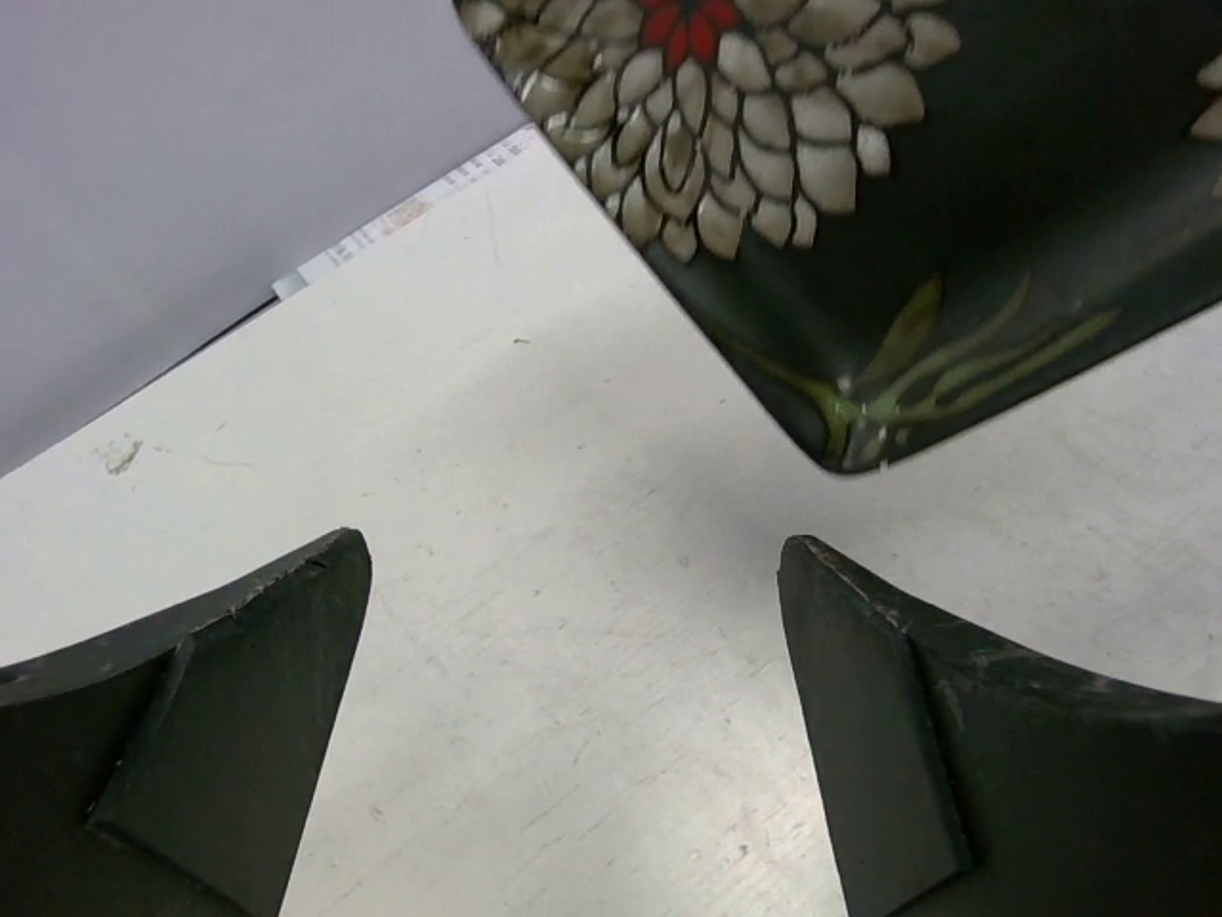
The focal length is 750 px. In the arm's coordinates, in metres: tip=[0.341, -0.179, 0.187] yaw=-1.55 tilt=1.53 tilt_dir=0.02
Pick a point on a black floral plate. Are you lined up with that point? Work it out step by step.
Black floral plate: at (919, 209)
Spot straight below the gripper: (686, 780)
Offset right in the picture ≈ 0.090 m
Offset up in the picture ≈ 0.090 m
Picture right, in the arm's axes = (cos(yaw), sin(yaw)) = (cos(-1.55), sin(-1.55)) = (0.021, -1.000)
Picture up, in the arm's axes = (-sin(yaw), cos(yaw)) = (1.000, 0.021)
Move = offset right * picture right + offset up * picture up = 0.090 * (0.021, -1.000) + 0.090 * (1.000, 0.021) = (0.092, -0.088) m
Goal = tip + move = (0.341, -0.179) + (0.092, -0.088) = (0.433, -0.267) m
Length of the move = sqrt(0.092^2 + (-0.088)^2) = 0.127 m
Lined up (within 0.02 m)? 0.127 >= 0.02, so no
